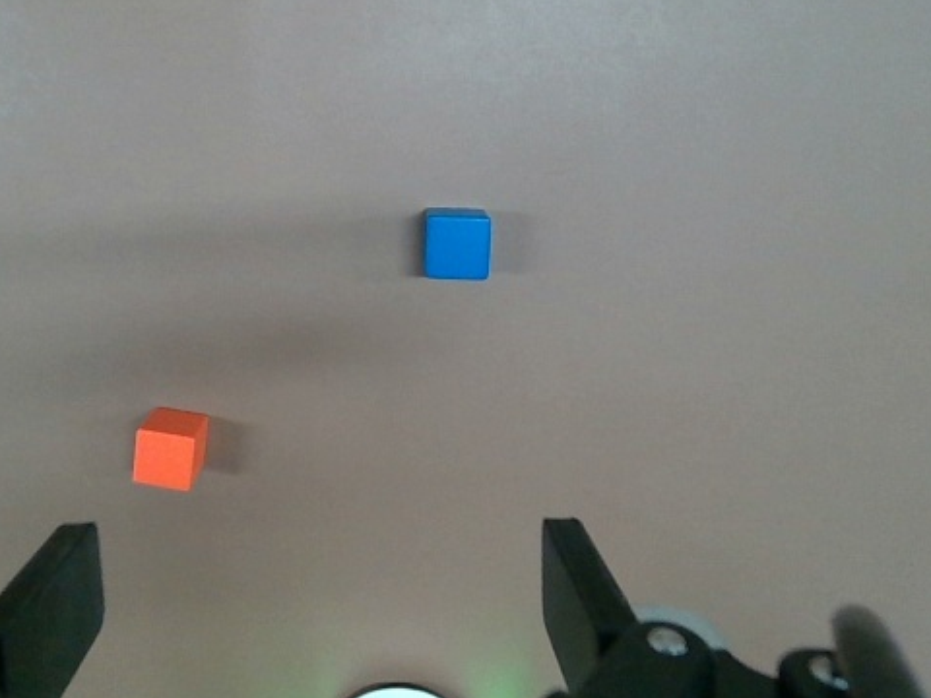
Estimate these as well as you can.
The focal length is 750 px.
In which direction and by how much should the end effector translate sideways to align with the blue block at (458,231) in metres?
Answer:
0.082 m to the right
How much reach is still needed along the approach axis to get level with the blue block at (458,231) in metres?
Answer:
0.421 m
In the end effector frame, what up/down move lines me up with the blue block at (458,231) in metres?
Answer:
0.032 m up
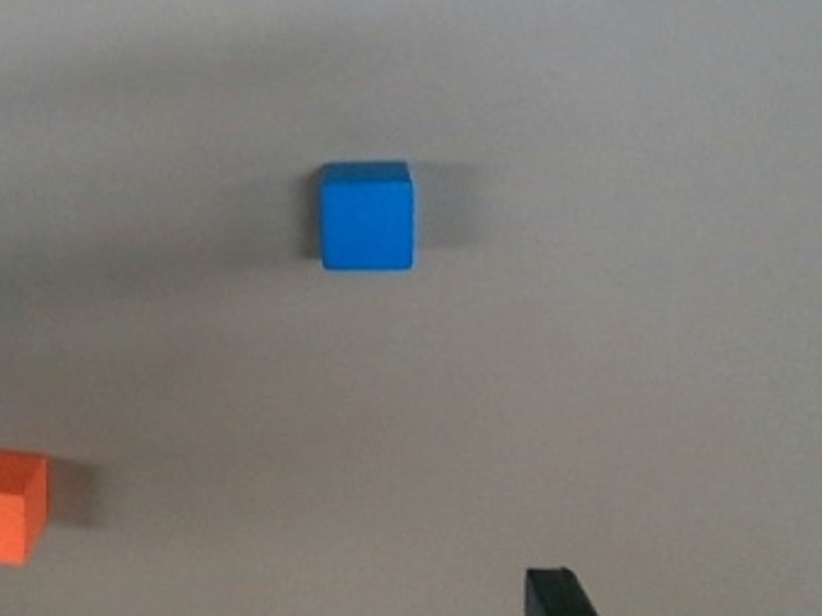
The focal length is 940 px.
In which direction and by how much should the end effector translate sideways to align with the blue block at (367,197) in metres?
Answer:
0.044 m to the right
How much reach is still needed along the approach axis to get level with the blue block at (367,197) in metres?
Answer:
0.343 m
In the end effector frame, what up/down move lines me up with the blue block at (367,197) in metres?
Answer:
0.045 m up
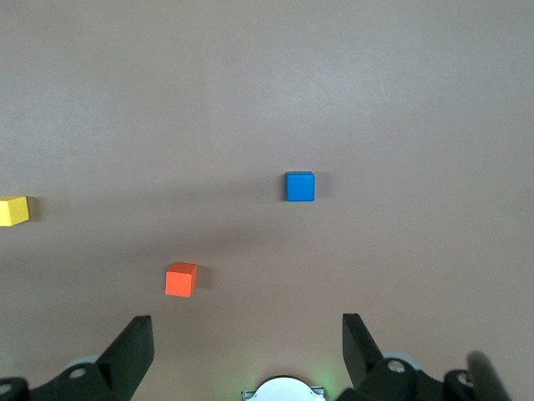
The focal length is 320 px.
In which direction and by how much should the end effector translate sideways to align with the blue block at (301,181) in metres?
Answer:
0.074 m to the right
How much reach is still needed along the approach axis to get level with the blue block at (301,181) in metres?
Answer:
0.427 m
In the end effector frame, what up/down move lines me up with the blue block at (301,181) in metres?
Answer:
0.047 m up
